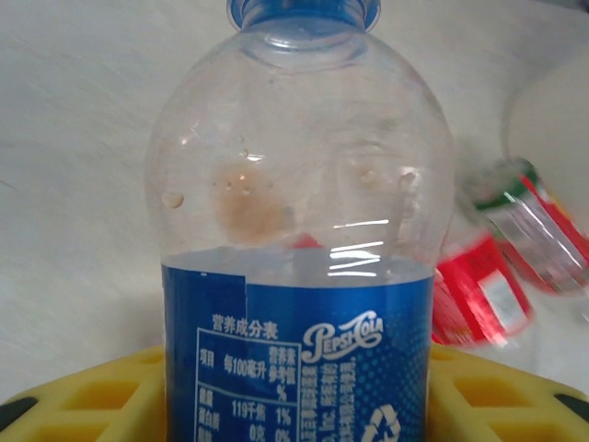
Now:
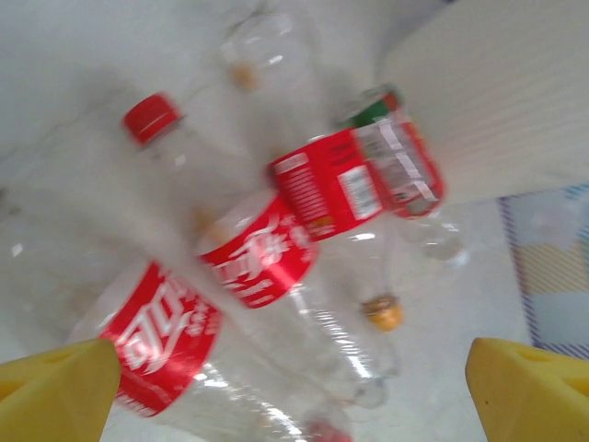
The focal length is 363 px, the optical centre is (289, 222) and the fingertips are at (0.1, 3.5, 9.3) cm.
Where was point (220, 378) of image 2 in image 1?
out of view
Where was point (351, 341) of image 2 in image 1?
out of view
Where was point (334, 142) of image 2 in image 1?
[472, 254]
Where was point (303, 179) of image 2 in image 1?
[440, 290]
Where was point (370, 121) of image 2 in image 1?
[504, 201]
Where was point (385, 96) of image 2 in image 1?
[521, 177]
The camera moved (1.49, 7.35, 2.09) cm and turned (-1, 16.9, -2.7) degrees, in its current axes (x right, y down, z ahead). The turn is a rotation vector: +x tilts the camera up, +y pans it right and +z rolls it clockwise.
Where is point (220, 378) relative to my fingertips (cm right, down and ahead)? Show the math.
Match in image 1: out of view, so can't triangulate
Estimated depth ≈ 16.8 cm
Right of the camera = (x - centre x) × depth / focal length = (220 - 289) × 16.8 / 363 = -3.2 cm
Down from the camera = (y - centre y) × depth / focal length = (378 - 222) × 16.8 / 363 = 7.2 cm
From the fingertips = (right, down, depth) - fingertips = (-3.2, 7.2, 16.8) - (0.1, 3.5, 9.3) = (-3.3, 3.7, 7.5) cm
Between the fingers? no
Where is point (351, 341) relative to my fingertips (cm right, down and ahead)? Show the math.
Match in image 1: out of view, so can't triangulate
Estimated depth ≈ 24.9 cm
Right of the camera = (x - centre x) × depth / focal length = (351 - 289) × 24.9 / 363 = 4.3 cm
Down from the camera = (y - centre y) × depth / focal length = (341 - 222) × 24.9 / 363 = 8.2 cm
From the fingertips = (right, down, depth) - fingertips = (4.3, 8.2, 24.9) - (0.1, 3.5, 9.3) = (4.2, 4.7, 15.6) cm
Between the fingers? no
